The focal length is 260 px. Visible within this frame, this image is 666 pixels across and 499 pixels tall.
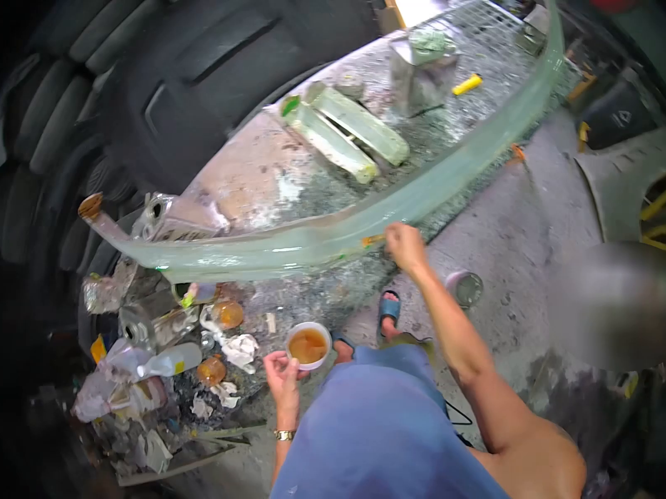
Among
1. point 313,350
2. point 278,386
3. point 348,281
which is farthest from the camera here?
point 348,281

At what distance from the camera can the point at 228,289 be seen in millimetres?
740

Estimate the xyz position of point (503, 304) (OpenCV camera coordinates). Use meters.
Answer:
(1.025, 0.335, 1.265)

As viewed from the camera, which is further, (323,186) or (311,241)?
(323,186)

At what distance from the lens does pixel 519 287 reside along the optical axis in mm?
1249

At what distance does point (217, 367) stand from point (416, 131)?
0.924 m

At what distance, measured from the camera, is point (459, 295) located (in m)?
1.114

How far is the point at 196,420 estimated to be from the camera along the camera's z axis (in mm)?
663

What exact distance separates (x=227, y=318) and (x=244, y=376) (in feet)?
0.648

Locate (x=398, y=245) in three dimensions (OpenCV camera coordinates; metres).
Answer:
(0.127, -0.008, 0.485)

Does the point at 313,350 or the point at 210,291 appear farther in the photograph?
the point at 210,291

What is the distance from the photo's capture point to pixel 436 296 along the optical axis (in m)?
0.412

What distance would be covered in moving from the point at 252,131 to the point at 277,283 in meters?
0.503

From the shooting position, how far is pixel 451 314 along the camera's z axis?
1.273 feet

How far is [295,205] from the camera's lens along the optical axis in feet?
2.348

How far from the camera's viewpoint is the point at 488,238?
131.8 cm

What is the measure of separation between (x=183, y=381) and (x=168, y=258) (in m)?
0.536

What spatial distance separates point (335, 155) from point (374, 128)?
12.3cm

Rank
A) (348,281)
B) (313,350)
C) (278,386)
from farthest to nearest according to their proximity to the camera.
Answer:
(348,281), (313,350), (278,386)

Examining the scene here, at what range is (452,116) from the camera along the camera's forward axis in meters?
0.636

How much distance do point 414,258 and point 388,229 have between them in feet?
0.311

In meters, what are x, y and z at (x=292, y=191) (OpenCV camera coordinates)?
(-0.120, -0.168, 0.723)

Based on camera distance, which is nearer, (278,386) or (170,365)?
(278,386)
